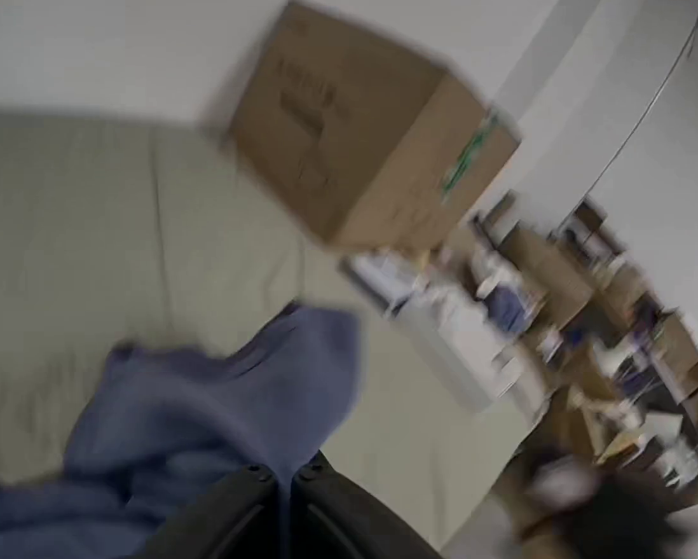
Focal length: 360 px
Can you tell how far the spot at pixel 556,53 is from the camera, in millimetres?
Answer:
1704 mm.
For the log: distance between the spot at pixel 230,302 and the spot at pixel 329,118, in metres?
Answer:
That's roughly 0.496 m.
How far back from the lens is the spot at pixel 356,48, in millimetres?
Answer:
The camera is 707 mm from the spot at pixel 356,48.
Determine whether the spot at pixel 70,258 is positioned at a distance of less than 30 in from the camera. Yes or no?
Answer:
Yes
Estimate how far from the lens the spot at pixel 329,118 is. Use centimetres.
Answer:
Close to 77.1 cm.
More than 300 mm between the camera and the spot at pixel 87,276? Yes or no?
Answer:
Yes
